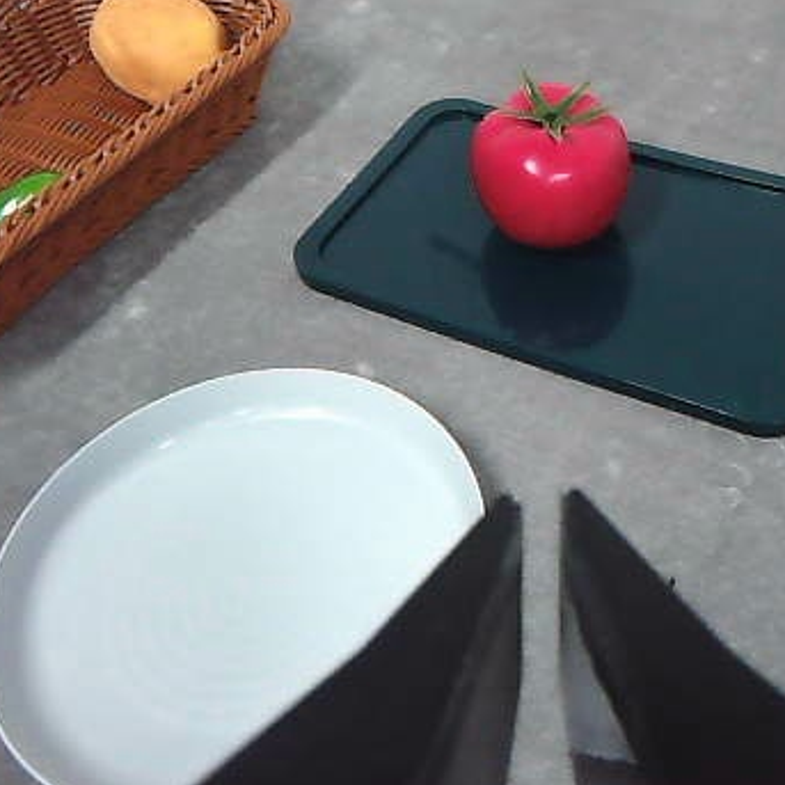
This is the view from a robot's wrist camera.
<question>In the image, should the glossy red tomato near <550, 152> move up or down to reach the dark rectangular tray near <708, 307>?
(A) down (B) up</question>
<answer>(A)</answer>
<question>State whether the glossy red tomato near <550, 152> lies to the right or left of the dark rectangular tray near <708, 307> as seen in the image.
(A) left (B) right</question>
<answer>(A)</answer>
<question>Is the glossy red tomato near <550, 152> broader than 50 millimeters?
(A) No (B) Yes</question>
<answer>(B)</answer>
